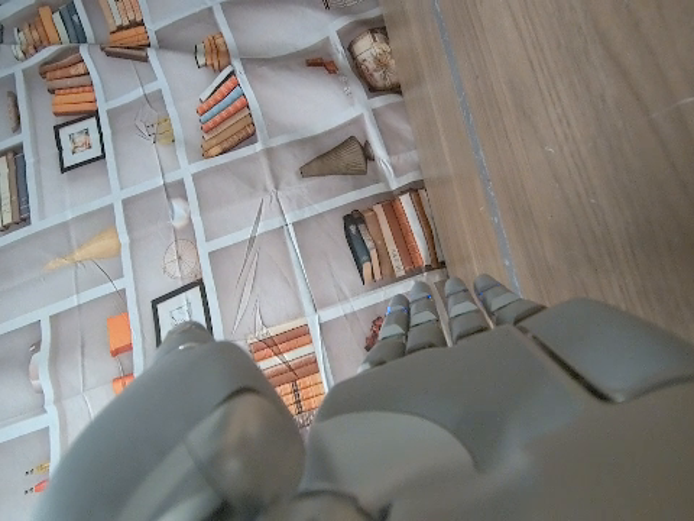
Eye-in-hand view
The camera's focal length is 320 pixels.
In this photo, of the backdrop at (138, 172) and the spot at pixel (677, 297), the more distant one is the backdrop at (138, 172).
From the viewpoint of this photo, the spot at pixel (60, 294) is 632 mm away.
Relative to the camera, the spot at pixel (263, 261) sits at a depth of 576 mm.
